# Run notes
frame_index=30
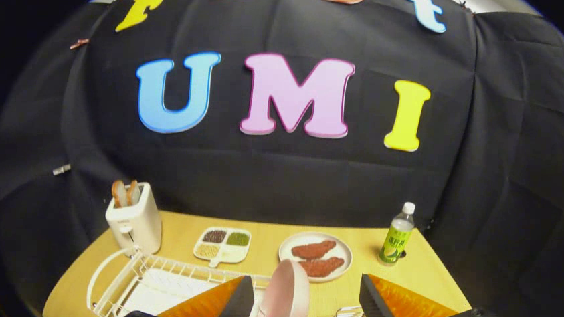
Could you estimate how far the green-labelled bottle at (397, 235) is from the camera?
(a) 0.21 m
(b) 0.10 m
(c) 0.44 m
c
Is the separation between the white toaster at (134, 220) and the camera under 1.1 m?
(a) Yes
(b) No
a
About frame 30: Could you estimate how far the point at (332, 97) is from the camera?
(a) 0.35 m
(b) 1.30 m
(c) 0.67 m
c
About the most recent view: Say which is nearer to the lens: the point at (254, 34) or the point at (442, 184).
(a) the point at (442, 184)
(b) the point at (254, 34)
b
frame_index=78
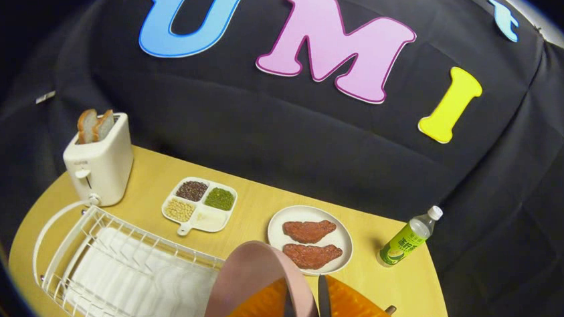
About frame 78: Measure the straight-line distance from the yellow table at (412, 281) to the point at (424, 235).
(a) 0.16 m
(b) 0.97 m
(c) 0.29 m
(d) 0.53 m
a
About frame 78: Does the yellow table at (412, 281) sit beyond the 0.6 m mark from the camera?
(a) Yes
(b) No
b
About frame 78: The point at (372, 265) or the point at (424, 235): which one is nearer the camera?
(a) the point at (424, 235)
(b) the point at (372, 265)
a
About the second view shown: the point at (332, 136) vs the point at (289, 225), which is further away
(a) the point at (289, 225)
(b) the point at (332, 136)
b
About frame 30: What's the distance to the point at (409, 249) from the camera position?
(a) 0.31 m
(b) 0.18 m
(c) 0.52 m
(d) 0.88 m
c
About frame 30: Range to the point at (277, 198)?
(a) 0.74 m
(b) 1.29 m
a
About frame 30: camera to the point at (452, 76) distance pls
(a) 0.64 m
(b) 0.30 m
a
